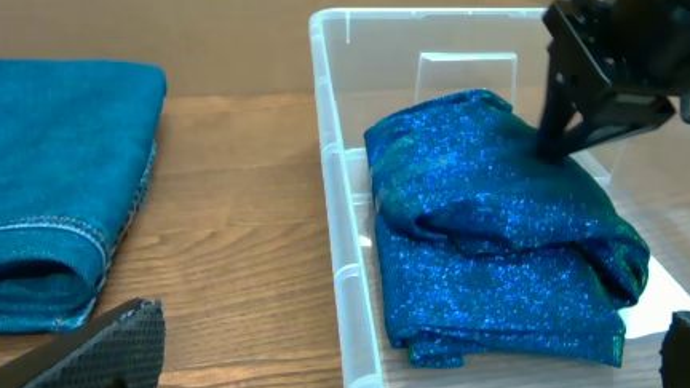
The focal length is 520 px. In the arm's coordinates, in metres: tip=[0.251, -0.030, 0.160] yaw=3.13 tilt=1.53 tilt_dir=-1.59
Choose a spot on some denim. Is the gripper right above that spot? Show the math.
Denim: pixel (27, 147)
Where the gripper would land: below the image
Offset right in the image ~ -0.268 m
Offset up in the image ~ 0.255 m
Image right, in the arm's axes = (cos(yaw), sin(yaw)) = (cos(3.13), sin(3.13)) = (-1.000, 0.012)
Image up, in the arm's axes = (-sin(yaw), cos(yaw)) = (-0.012, -1.000)
Move = offset right * image right + offset up * image up = -0.268 * (-1.000, 0.012) + 0.255 * (-0.012, -1.000) = (0.265, -0.258) m
New position = tip + move = (0.251, -0.030) + (0.265, -0.258) = (0.516, -0.288) m
Distance to move = sqrt(0.265**2 + (-0.258)**2) = 0.370 m
Lined up (within 0.02 m)? 0.370 >= 0.02, so no
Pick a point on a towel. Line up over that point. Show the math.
Towel: pixel (513, 257)
Where the gripper would land: below the image
Offset right in the image ~ 0.065 m
Offset up in the image ~ 0.160 m
Image right, in the arm's axes = (cos(yaw), sin(yaw)) = (cos(3.13), sin(3.13)) = (-1.000, 0.012)
Image up, in the arm's axes = (-sin(yaw), cos(yaw)) = (-0.012, -1.000)
Move = offset right * image right + offset up * image up = 0.065 * (-1.000, 0.012) + 0.160 * (-0.012, -1.000) = (-0.067, -0.159) m
New position = tip + move = (0.251, -0.030) + (-0.067, -0.159) = (0.184, -0.189) m
Distance to move = sqrt((-0.067)**2 + (-0.159)**2) = 0.173 m
Lined up before moving (within 0.02 m)? 0.173 >= 0.02, so no
